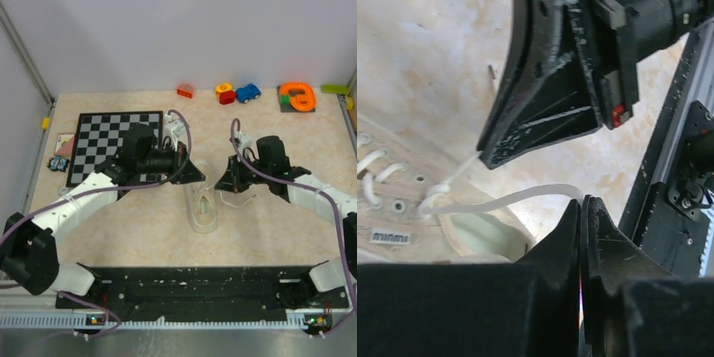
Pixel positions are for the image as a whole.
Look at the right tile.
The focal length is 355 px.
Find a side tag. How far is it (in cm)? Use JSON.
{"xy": [390, 236], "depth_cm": 23.7}
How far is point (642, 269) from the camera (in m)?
0.078
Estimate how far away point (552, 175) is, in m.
0.396
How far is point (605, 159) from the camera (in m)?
0.451
